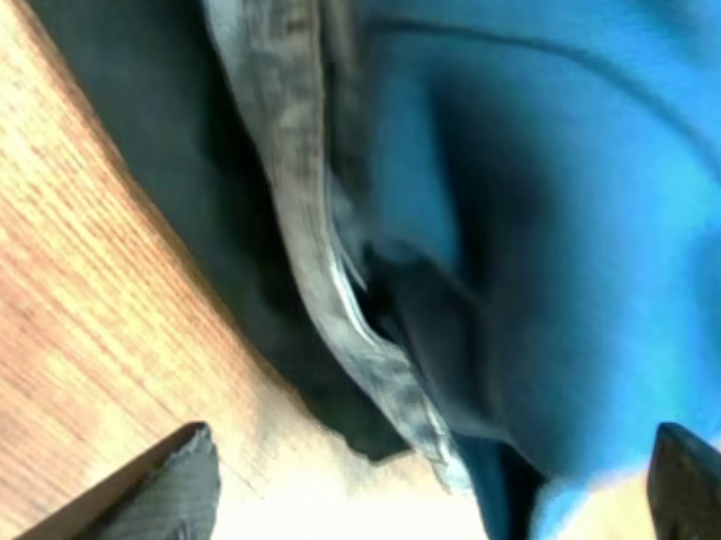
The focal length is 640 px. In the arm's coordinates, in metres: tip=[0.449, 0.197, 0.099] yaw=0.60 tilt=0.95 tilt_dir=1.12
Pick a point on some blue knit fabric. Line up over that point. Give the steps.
Blue knit fabric: at (639, 269)
Spot straight below the gripper: (101, 342)
Gap right in the picture: about 0.042 m
Gap up in the picture: about 0.026 m
Picture right, in the arm's axes = (cos(yaw), sin(yaw)) = (cos(0.60), sin(0.60)) = (0.825, 0.565)
Picture up, in the arm's axes = (-sin(yaw), cos(yaw)) = (-0.565, 0.825)
Move = gap right * picture right + gap up * picture up = 0.042 * (0.825, 0.565) + 0.026 * (-0.565, 0.825) = (0.020, 0.045) m
Goal = tip + move = (0.449, 0.197) + (0.020, 0.045) = (0.469, 0.242) m
Length of the move = sqrt(0.020^2 + 0.045^2) = 0.049 m
Lined up already (within 0.02 m)? 0.049 >= 0.02, so no
